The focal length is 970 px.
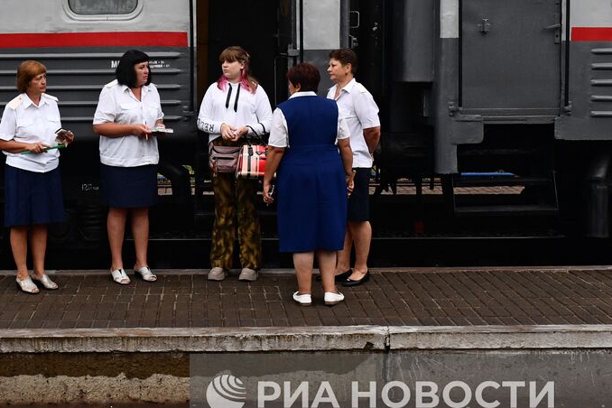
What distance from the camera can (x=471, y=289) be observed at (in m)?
7.41

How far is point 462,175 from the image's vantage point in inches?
356

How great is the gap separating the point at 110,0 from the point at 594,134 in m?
4.17

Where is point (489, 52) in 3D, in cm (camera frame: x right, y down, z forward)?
(151, -126, 820)

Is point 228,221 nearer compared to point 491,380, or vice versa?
point 491,380

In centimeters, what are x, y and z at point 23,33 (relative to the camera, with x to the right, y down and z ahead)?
(-231, -140, 773)

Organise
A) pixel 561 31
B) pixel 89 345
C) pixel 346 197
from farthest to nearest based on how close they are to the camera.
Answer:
pixel 561 31
pixel 346 197
pixel 89 345

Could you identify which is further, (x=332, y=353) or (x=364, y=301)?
(x=364, y=301)

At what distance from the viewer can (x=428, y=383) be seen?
6059 mm

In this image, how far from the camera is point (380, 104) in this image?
29.3 feet

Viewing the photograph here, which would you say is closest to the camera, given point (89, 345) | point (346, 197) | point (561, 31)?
point (89, 345)

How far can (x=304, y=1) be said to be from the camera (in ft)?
26.2

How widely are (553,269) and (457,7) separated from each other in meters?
2.25

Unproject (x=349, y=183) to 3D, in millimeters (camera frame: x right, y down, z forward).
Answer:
(320, -155, 7341)

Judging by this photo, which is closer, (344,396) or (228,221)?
(344,396)

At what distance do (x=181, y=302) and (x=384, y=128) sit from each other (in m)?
2.91

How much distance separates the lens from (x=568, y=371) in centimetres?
619

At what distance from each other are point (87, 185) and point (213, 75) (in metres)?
2.00

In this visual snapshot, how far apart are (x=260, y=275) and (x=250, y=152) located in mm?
1095

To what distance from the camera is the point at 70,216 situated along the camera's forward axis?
330 inches

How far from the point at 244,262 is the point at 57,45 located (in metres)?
2.35

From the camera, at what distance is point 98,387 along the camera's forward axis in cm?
587

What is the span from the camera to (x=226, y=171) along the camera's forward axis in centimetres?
751
